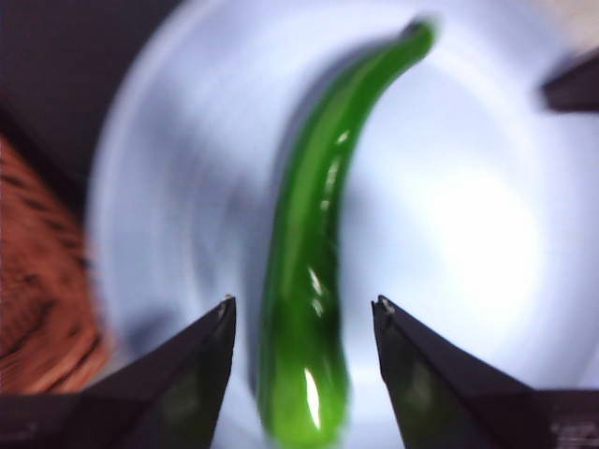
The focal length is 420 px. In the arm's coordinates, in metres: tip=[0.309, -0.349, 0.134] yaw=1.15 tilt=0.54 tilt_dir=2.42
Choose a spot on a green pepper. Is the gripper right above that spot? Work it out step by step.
Green pepper: pixel (302, 376)
Going straight down, the gripper lands at: (286, 305)
Gap right in the picture ≈ 0.007 m
Gap up in the picture ≈ -0.030 m
Picture right, in the arm's axes = (cos(yaw), sin(yaw)) = (cos(1.15), sin(1.15)) = (0.408, 0.913)
Picture up, in the arm's axes = (-sin(yaw), cos(yaw)) = (-0.913, 0.408)
Move = gap right × picture right + gap up × picture up = 0.007 × (0.408, 0.913) + (-0.030) × (-0.913, 0.408) = (0.030, -0.006) m
Target = tip + move = (0.309, -0.349) + (0.030, -0.006) = (0.339, -0.355) m
Length of the move = √(0.030² + (-0.006)²) = 0.031 m
Lined up (within 0.02 m)? 0.031 ≥ 0.02, so no
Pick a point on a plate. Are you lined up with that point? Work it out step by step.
Plate: pixel (471, 214)
Going straight down, the gripper lands at: (286, 305)
Gap right in the picture ≈ 0.089 m
Gap up in the picture ≈ 0.042 m
Picture right, in the arm's axes = (cos(yaw), sin(yaw)) = (cos(1.15), sin(1.15)) = (0.408, 0.913)
Picture up, in the arm's axes = (-sin(yaw), cos(yaw)) = (-0.913, 0.408)
Move = gap right × picture right + gap up × picture up = 0.089 × (0.408, 0.913) + 0.042 × (-0.913, 0.408) = (-0.002, 0.098) m
Target = tip + move = (0.309, -0.349) + (-0.002, 0.098) = (0.307, -0.251) m
Length of the move = √((-0.002)² + 0.098²) = 0.098 m
Lined up (within 0.02 m)? 0.098 ≥ 0.02, so no
